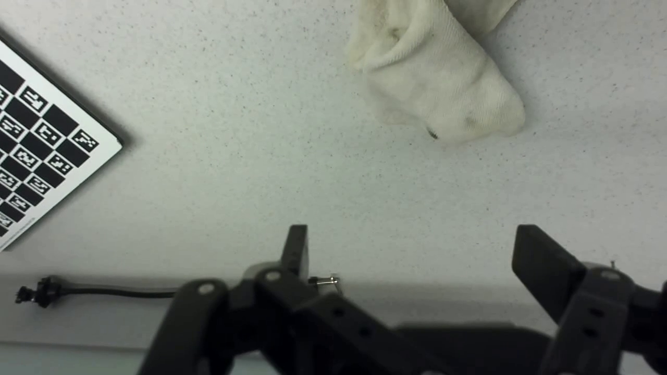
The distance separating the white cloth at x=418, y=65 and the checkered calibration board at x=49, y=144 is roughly 16.8 in.
